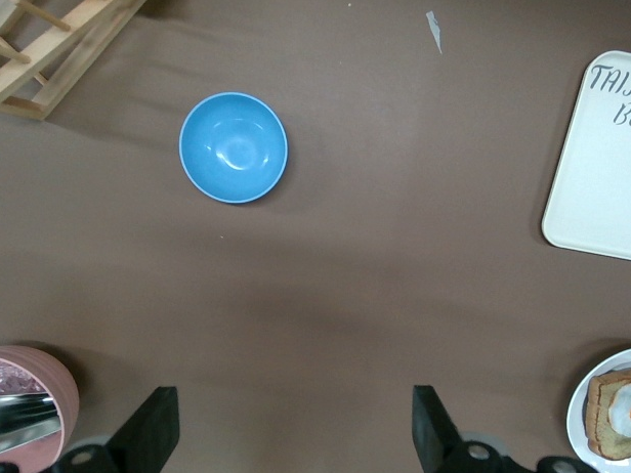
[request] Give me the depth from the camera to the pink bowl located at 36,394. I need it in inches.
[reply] About 22.1 in.
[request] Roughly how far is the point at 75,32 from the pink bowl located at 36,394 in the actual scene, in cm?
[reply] About 48.7 cm.
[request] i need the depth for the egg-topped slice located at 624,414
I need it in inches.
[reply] About 22.4 in.
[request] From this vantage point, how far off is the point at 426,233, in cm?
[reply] About 56.6 cm.
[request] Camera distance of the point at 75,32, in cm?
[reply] About 46.6 cm.
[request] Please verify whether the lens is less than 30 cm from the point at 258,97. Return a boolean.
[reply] False
